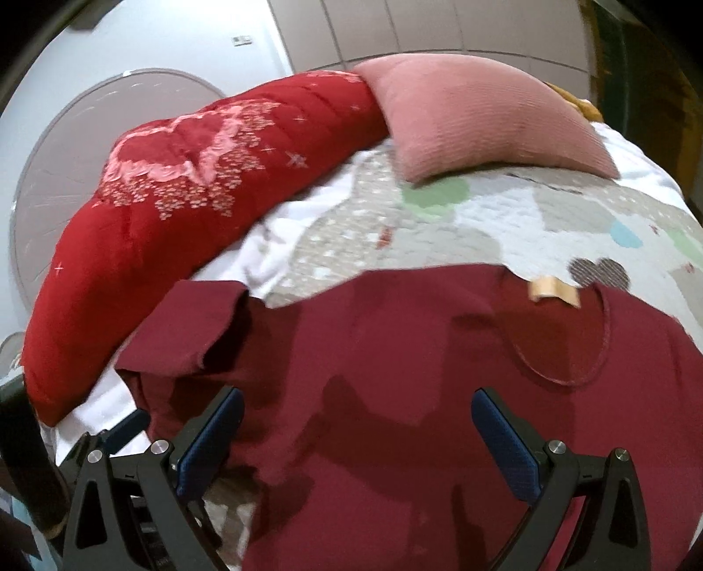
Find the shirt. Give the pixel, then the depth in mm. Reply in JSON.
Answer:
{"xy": [440, 395], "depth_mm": 157}

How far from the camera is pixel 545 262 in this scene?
204 mm

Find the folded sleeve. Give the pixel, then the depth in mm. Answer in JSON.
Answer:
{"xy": [193, 330], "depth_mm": 166}

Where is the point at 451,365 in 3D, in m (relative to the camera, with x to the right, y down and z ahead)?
(0.065, 0.035, 0.168)

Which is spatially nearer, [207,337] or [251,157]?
[207,337]

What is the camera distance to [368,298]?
21.2 centimetres

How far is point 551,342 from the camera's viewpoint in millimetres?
154

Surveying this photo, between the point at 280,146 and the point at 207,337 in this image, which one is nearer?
the point at 207,337

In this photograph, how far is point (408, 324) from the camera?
193 millimetres

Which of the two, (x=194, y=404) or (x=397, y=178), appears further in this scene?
(x=397, y=178)

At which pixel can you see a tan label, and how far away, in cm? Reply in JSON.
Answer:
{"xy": [554, 292], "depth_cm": 16.8}

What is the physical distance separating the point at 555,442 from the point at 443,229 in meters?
0.24

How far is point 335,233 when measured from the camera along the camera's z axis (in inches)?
11.28

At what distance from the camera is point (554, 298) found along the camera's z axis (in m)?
0.17

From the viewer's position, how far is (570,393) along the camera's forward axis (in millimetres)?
129

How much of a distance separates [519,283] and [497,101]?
25.1 centimetres

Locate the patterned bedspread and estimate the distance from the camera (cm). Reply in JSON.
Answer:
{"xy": [549, 220], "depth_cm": 22.9}

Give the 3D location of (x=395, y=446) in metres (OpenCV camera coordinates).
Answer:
(0.025, 0.080, 0.144)

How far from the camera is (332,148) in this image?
0.38 metres

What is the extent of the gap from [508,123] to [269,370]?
0.39m

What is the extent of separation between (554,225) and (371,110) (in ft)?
1.26
